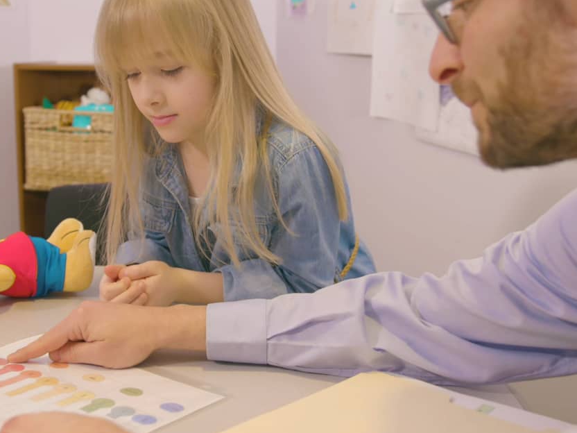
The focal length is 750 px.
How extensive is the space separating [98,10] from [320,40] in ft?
3.48

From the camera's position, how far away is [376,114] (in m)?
2.09

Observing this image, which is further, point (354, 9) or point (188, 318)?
point (354, 9)

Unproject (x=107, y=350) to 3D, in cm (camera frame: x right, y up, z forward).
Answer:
(-21, -15, 86)

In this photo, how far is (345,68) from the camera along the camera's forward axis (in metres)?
2.33

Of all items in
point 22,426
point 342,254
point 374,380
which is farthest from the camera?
point 342,254

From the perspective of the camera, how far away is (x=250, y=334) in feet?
2.91

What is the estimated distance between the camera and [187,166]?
133 centimetres

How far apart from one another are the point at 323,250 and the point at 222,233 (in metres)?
0.16

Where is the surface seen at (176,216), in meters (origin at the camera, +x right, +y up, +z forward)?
(-0.20, 0.00, 1.32)

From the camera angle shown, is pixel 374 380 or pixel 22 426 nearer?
pixel 22 426

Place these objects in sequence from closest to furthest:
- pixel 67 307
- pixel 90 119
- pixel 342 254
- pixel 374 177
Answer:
1. pixel 67 307
2. pixel 342 254
3. pixel 374 177
4. pixel 90 119

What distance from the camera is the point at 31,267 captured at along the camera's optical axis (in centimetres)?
108

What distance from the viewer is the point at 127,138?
1314mm

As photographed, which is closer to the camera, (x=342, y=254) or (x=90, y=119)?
(x=342, y=254)

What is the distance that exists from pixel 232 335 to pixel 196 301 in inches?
10.9

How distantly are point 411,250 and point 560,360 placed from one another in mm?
1089

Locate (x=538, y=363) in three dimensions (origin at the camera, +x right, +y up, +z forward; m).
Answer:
(0.28, -0.16, 0.85)

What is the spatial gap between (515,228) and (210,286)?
65cm

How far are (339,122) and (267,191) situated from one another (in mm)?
1232

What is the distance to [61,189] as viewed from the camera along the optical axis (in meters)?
1.85

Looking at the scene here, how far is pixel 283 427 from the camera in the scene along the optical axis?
0.70 metres

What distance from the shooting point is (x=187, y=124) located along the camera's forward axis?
1200 mm
